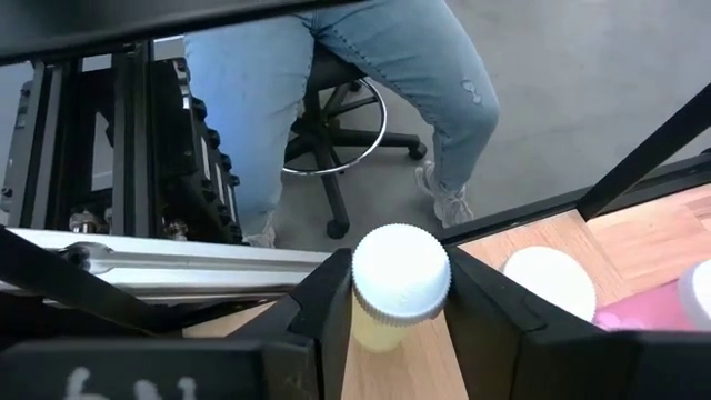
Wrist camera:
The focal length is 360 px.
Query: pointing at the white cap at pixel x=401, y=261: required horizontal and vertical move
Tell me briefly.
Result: 0.0 cm to the right and 0.8 cm up should do it.
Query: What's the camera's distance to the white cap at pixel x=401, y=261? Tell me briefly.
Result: 9.4 cm, roughly.
